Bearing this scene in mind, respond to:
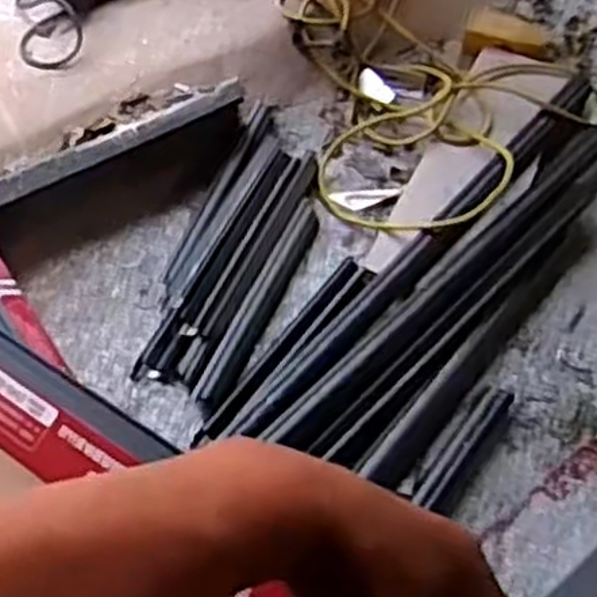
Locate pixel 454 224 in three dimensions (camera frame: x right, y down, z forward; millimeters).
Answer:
(179, -87, 1127)

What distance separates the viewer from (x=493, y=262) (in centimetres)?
109.5

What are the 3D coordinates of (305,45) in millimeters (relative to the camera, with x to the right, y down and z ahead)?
(10, -334, 1250)

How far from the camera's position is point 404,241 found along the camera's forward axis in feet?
3.694

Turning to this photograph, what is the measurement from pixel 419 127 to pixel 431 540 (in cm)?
86.6

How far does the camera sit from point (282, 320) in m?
1.075

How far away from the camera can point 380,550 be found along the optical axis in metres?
0.420

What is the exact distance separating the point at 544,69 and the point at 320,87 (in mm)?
313

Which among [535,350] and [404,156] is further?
[404,156]

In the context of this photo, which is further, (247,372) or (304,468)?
(247,372)

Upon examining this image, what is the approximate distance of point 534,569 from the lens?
0.921m

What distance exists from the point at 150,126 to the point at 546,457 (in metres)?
0.561

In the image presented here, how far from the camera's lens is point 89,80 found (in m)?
1.196

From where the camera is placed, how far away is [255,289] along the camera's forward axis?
107.2cm

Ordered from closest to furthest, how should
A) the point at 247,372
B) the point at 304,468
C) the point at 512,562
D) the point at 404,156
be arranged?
1. the point at 304,468
2. the point at 512,562
3. the point at 247,372
4. the point at 404,156

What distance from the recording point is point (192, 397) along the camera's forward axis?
1.009m

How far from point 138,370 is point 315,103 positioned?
1.448 ft

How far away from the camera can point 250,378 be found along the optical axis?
101.7 centimetres

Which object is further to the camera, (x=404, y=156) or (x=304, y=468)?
(x=404, y=156)

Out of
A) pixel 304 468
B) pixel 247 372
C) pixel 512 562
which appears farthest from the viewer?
pixel 247 372

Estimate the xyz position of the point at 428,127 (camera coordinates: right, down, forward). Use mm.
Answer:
(166, -220, 1237)

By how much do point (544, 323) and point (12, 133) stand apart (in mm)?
657

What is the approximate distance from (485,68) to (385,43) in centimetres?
13.9
